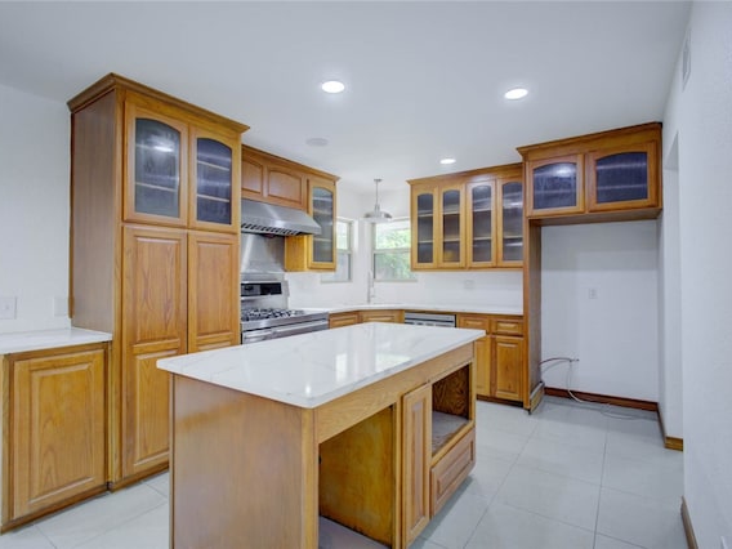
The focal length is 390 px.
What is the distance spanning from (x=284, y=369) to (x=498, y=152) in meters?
3.16

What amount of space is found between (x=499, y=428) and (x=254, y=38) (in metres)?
3.32

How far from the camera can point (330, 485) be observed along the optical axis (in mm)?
1859

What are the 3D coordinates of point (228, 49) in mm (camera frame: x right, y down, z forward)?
(-731, -1201, 2111)

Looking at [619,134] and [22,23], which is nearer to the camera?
[22,23]

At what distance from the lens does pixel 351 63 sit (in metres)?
2.24

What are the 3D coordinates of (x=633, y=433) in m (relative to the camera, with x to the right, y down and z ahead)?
(2.19, 1.30, 3.17)

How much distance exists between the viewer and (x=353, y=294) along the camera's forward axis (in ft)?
17.8

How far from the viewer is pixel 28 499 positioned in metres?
2.11

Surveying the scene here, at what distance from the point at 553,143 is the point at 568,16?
1814 mm

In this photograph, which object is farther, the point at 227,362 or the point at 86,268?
the point at 86,268

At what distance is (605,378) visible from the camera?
154 inches

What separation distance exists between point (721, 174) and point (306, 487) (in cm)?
172

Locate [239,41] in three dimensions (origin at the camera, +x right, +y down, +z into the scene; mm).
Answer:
(-653, -1201, 2039)

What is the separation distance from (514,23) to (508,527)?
2.52 meters

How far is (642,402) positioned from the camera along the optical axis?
370cm

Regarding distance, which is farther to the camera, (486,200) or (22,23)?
(486,200)

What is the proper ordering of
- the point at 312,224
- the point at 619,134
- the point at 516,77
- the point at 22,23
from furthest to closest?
the point at 312,224 → the point at 619,134 → the point at 516,77 → the point at 22,23

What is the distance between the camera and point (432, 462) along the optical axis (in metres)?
1.95

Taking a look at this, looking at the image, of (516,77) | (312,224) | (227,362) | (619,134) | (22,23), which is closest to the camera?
(227,362)

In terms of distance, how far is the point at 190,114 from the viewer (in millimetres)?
2788

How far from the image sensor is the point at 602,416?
356 cm

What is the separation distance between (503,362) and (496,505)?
1.81m
